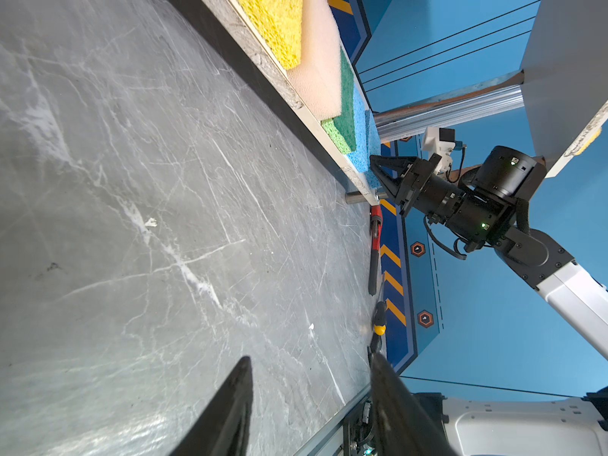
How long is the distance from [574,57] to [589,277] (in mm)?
259

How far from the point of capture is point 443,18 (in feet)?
1.885

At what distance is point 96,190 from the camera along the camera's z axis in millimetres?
146

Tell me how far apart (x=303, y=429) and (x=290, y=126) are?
0.353 m

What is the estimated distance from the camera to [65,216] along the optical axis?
0.438ft

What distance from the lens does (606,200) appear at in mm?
609

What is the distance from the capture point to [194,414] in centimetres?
18.4

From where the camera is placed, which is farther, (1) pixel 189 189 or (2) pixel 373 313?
(2) pixel 373 313

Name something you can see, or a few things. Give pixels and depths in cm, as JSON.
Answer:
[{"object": "screwdriver", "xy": [379, 320], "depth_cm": 60.1}]

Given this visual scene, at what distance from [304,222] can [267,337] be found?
0.148 m

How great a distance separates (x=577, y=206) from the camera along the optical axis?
0.633 metres

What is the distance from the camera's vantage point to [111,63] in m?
0.159

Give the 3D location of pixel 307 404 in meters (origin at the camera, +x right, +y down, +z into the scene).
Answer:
(0.005, 0.200, 0.313)

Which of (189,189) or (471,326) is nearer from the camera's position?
(189,189)

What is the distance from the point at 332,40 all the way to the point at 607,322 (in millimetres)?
446

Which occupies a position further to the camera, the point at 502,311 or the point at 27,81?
the point at 502,311

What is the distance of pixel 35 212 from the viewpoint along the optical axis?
124 mm

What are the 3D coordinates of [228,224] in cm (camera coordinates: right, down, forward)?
(-6.7, -0.3, 22.9)
